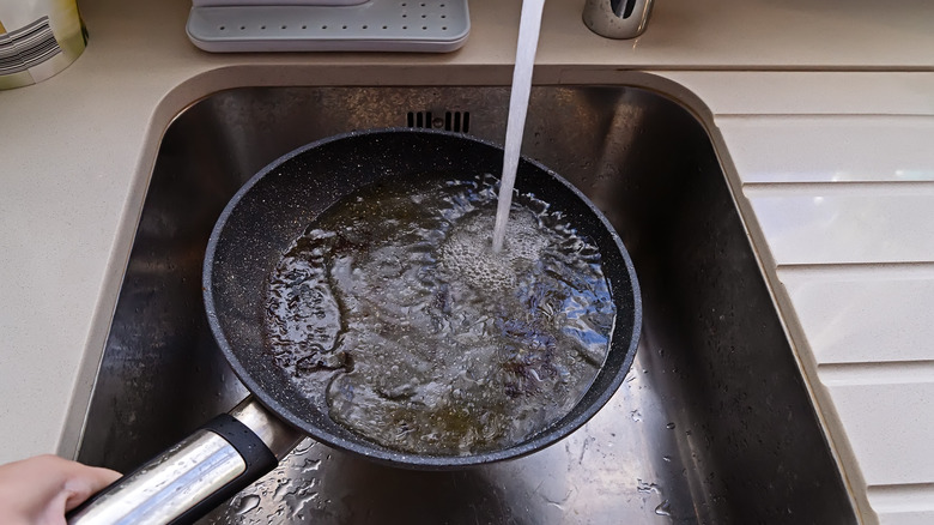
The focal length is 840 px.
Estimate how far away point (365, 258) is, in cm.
68.7
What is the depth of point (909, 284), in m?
0.642
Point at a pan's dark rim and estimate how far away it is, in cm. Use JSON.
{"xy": [382, 451], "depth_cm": 54.6}
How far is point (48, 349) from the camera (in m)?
0.559
